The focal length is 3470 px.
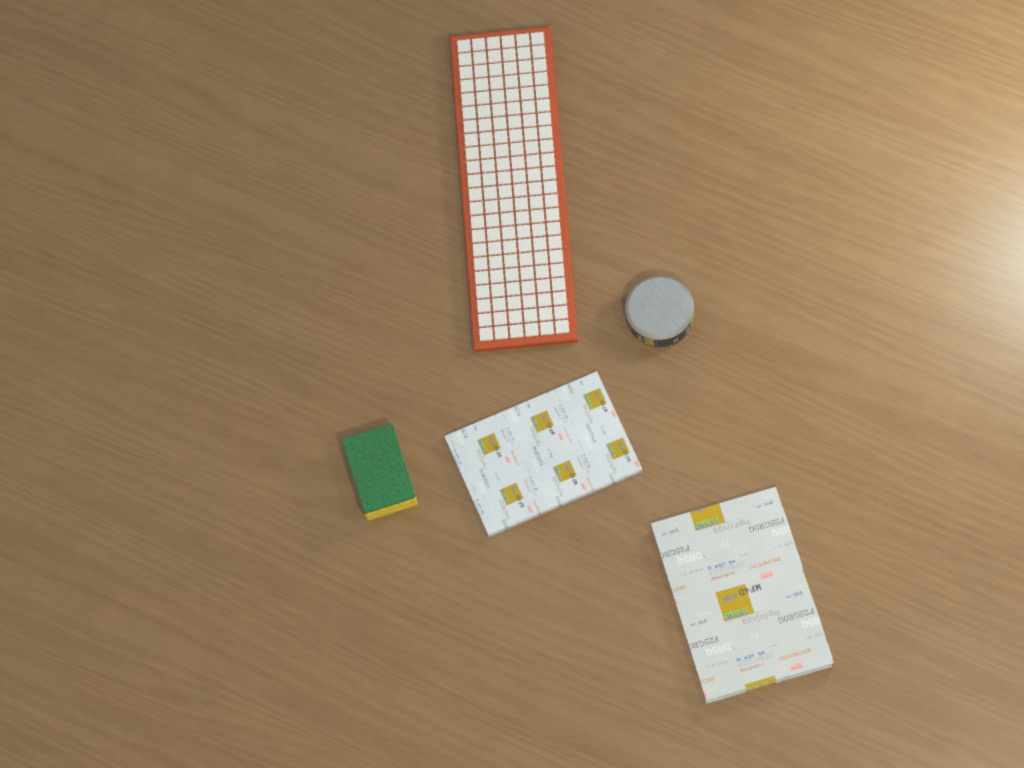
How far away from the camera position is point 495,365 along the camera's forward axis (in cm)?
431.0

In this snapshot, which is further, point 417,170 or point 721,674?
point 417,170

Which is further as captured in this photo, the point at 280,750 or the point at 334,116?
the point at 334,116

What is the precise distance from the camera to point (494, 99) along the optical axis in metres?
4.42

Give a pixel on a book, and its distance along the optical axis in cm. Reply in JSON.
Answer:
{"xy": [742, 595], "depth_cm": 416.7}

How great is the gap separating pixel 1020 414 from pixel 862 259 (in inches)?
11.04

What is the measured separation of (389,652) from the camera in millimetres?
4191

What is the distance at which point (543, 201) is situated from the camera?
14.330 ft

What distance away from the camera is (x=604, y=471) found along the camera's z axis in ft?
13.91

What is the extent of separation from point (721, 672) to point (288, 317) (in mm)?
716

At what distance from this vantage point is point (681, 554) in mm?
4191

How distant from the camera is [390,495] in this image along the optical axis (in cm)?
422.7

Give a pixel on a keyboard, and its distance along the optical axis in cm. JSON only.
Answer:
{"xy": [513, 190], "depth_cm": 437.6}

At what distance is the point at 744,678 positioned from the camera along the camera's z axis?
4130 mm

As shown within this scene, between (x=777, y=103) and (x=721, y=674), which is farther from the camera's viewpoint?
(x=777, y=103)

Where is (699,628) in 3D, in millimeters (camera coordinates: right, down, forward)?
(225, 293, 4156)

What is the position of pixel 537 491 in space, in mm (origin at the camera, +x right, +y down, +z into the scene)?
(31, 131, 4238)

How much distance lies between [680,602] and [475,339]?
427mm

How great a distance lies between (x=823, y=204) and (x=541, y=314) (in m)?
0.38
